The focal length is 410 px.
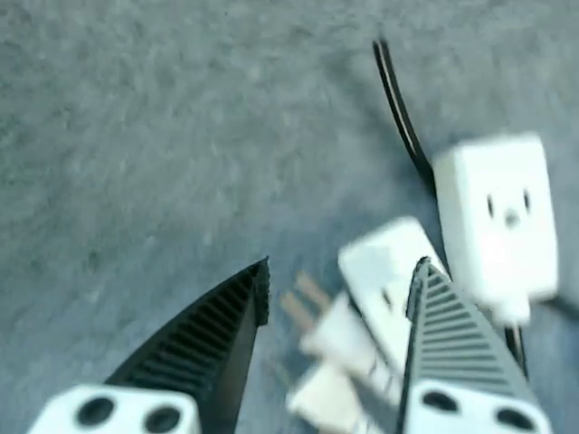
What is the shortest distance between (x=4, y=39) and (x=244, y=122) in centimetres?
12.7

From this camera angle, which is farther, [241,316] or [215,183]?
[215,183]

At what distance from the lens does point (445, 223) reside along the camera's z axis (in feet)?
0.576

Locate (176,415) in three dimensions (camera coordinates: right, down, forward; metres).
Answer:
(-0.020, 0.035, 0.074)

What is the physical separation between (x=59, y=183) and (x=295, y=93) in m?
0.120

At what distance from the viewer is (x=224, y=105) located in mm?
188

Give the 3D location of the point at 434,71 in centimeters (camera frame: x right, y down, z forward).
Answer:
(6.5, -6.6, 18.3)

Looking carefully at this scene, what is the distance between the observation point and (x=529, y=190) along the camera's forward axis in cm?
16.5

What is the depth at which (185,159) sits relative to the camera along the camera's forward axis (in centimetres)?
19.0

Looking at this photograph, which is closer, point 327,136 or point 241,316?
point 241,316

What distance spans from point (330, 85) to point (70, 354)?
0.172m

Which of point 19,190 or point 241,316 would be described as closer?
point 241,316

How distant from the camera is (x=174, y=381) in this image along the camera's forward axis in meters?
0.085

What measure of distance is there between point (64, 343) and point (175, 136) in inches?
4.25

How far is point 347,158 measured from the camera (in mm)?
183

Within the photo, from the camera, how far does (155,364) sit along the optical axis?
0.290 ft

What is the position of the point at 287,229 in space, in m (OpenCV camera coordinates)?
(-0.001, 0.004, 0.183)

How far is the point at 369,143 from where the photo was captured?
0.183 meters

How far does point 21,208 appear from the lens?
192 mm

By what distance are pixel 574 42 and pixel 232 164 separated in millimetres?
158

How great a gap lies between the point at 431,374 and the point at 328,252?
100 mm
